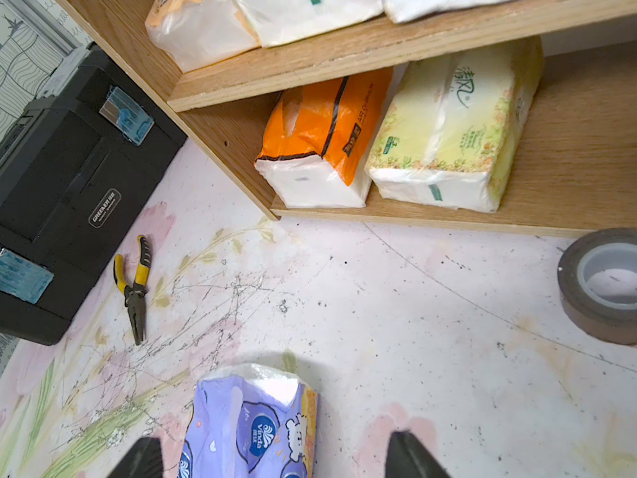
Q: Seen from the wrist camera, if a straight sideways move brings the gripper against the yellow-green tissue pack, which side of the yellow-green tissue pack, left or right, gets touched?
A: left
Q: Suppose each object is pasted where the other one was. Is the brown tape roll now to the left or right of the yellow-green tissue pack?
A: left
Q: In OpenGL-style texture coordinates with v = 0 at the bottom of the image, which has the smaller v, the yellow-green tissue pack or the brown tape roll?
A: the brown tape roll
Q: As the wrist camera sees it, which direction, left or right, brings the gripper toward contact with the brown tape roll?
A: right
